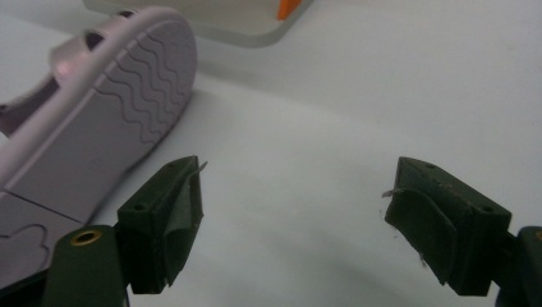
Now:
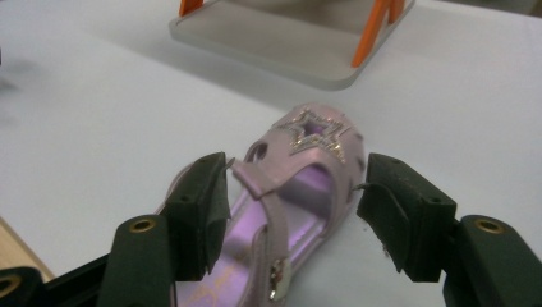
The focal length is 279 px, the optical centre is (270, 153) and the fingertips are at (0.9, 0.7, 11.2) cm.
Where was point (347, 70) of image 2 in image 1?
[272, 24]
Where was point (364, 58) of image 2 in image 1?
[293, 9]
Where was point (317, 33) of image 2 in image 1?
out of view
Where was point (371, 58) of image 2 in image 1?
[302, 10]
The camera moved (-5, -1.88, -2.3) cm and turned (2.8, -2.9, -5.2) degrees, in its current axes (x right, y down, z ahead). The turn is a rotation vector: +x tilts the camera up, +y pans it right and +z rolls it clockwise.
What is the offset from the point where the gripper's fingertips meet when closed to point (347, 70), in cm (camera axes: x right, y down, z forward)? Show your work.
Match in image 1: (272, 24)
Lens distortion: small
Without the rotation = (272, 24) rotated by (-2.8, 2.9, 5.2) degrees = (297, 41)
Shift in x = 297 − 347 = -50 px
Pixels from centre = 297 − 270 = 27 px
Depth = (focal length × move right − pixels from centre × move ahead) / shift = (279 × (-5) − 27 × (-2.3)) / (-50) = (-1395 − (-62.1)) / (-50) = -1332.9 / (-50) = 26.7 cm
Right of the camera = (x − centre x) × depth / focal length = (347 − 270) × 26.7 / 279 = 7.4 cm
Down from the camera = (y − centre y) × depth / focal length = (70 − 153) × 26.7 / 279 = -7.9 cm
Offset = (right, down, depth) − fingertips = (7.4, -7.9, 26.7) − (0.9, 0.7, 11.2) = (6.5, -8.6, 15.5) cm
Would closing now pinch that exact spot? no
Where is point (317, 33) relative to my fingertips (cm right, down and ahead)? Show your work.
Match in image 1: out of view, so can't triangulate
Depth ≈ 31.7 cm
Right of the camera = (x − centre x) × depth / focal length = (317 − 270) × 31.7 / 279 = 5.3 cm
Down from the camera = (y − centre y) × depth / focal length = (33 − 153) × 31.7 / 279 = -13.6 cm
Offset = (right, down, depth) − fingertips = (5.3, -13.6, 31.7) − (0.9, 0.7, 11.2) = (4.4, -14.3, 20.5) cm
Would closing now pinch that exact spot? no
